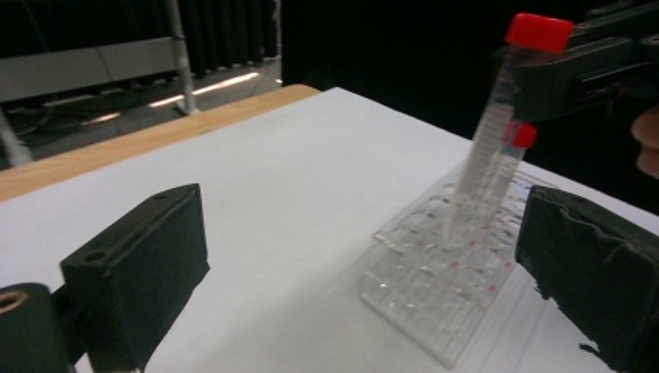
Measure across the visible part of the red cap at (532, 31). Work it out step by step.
Real span ≈ 2.1 cm
Edges: (511, 27), (567, 38)
Span in pixels = √((567 − 511)² + (38 − 27)²) = 57 px
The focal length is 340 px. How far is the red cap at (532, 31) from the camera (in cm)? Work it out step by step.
Distance = focal length × real span ÷ span in pixels = 340 × 2.1 ÷ 57 = 12.5 cm
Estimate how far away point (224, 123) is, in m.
0.51
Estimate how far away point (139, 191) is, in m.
0.35
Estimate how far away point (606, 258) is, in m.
0.07
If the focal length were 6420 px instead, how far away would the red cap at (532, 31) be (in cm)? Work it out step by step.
Distance = focal length × real span ÷ span in pixels = 6420 × 2.1 ÷ 57 = 236.5 cm
